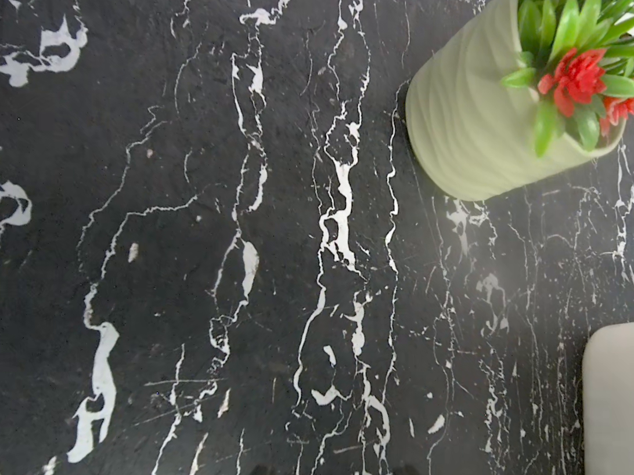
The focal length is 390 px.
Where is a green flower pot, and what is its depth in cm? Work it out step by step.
Pixel: (469, 126)
Endpoints: (448, 41), (547, 177)
Apparent size = √((547 - 448)² + (177 - 41)²) = 168 px
Real size ≈ 9.4 cm
Depth = focal length · real size / apparent size = 390 · 9.4 / 168 = 21.8 cm
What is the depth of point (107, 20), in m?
0.19
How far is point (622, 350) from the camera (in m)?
0.29
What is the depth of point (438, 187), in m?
0.28
